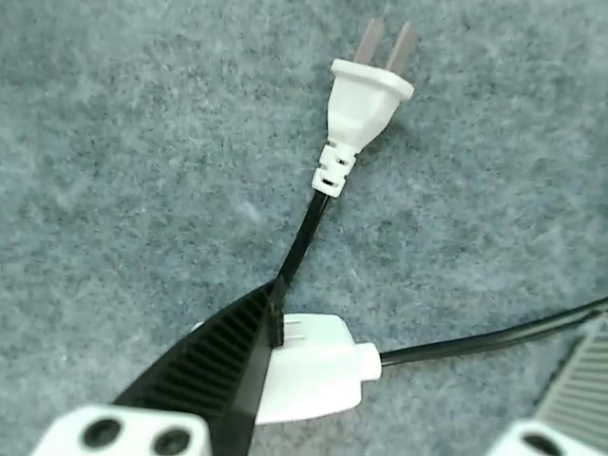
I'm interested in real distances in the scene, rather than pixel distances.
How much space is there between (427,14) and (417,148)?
4.1 centimetres

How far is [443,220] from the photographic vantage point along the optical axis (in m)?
0.136

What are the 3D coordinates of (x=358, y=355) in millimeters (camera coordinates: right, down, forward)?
(16, 37, 125)

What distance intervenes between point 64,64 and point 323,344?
0.123 meters

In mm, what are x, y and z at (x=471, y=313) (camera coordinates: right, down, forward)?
(54, 27, 137)

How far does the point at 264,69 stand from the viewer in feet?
0.449

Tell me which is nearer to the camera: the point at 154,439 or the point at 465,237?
the point at 154,439

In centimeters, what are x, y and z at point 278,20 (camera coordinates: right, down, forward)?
(-0.8, -6.5, 13.6)

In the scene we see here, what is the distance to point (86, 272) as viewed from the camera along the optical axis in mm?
145

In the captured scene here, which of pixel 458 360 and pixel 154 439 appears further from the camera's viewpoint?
pixel 458 360

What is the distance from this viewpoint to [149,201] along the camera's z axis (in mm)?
142

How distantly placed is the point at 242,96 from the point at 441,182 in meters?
0.069

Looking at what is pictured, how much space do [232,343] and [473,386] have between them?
0.084 m

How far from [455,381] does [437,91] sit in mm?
92

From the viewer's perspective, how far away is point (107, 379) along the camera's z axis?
147 millimetres

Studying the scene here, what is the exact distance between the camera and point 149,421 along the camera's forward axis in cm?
7.4

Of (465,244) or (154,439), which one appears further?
(465,244)

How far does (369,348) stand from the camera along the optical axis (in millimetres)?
128

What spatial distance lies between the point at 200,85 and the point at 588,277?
0.136 m

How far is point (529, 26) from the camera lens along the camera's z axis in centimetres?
13.0

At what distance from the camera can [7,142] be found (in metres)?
0.145
